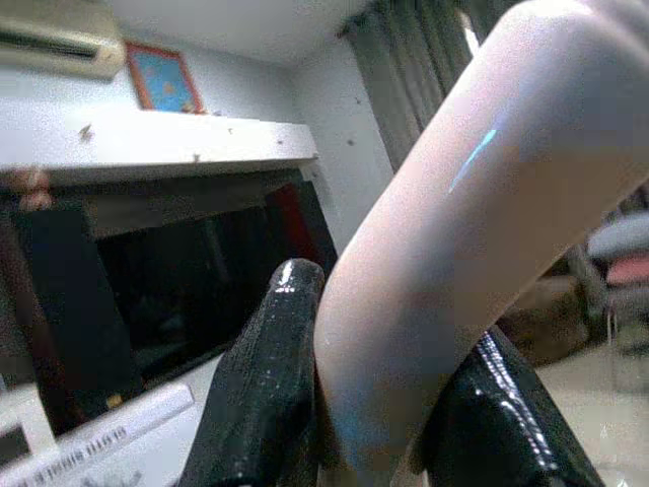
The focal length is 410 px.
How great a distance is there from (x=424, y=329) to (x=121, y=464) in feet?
3.435

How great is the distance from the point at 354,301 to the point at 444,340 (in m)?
0.014

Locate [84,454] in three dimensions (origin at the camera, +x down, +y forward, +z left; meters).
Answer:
(0.477, 0.909, 0.528)

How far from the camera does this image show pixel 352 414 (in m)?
0.061

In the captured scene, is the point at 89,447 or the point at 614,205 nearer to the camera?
the point at 614,205

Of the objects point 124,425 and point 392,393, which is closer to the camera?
point 392,393

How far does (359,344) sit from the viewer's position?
0.060 meters

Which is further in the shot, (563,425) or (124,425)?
(124,425)

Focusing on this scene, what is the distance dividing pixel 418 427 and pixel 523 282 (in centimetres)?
2.7

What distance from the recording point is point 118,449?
918 millimetres

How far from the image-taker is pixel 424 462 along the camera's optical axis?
68 millimetres

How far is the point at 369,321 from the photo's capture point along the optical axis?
6.0 centimetres

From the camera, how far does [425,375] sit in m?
0.060

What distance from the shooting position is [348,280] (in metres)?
0.064

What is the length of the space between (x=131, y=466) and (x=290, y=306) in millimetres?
1002

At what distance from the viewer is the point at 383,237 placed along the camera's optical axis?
0.061 metres

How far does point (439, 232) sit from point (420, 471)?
0.044m

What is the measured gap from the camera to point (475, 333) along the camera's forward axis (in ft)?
0.196

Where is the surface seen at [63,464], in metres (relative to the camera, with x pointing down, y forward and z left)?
(0.487, 0.889, 0.561)

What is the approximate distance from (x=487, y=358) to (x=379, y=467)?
0.077 ft

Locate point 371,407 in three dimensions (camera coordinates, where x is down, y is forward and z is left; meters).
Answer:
(0.025, 0.061, -0.007)
